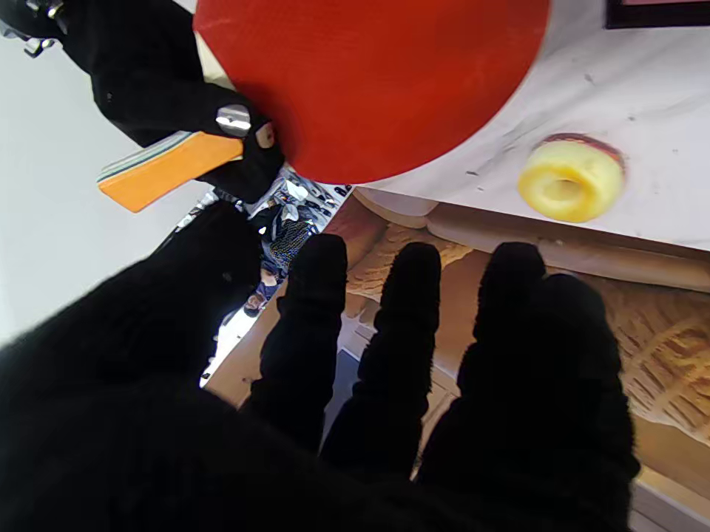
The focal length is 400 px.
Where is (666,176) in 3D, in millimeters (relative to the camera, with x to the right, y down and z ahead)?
(252, -73, 336)

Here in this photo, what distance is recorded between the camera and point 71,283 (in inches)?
36.53

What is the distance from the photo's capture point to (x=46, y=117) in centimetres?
75.3

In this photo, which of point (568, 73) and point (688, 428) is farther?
point (688, 428)

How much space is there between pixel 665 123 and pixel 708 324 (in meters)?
0.252

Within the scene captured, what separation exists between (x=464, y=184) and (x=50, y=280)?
0.922 m

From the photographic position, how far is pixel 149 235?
1023 millimetres

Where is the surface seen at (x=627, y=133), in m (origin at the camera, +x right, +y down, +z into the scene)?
(0.214, -0.104, 0.326)

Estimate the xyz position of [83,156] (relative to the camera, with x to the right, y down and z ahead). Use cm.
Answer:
(-57.9, -23.3, 83.2)

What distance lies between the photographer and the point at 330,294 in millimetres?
134

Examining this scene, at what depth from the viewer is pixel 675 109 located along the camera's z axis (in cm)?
28.8

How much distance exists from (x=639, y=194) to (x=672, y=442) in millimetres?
231

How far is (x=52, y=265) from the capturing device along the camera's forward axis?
87.9 cm

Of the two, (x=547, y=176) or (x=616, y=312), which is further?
(x=616, y=312)

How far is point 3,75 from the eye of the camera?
0.680m

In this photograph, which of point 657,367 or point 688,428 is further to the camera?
point 657,367

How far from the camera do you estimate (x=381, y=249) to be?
858 mm

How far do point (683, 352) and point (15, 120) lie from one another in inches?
42.28

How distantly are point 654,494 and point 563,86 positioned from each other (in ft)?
1.179

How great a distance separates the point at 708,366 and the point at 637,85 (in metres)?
0.292

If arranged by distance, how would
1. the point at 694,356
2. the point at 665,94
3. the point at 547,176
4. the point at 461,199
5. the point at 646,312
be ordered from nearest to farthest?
1. the point at 665,94
2. the point at 547,176
3. the point at 694,356
4. the point at 646,312
5. the point at 461,199

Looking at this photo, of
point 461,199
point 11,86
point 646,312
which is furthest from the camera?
point 11,86

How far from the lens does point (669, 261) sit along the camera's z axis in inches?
18.78
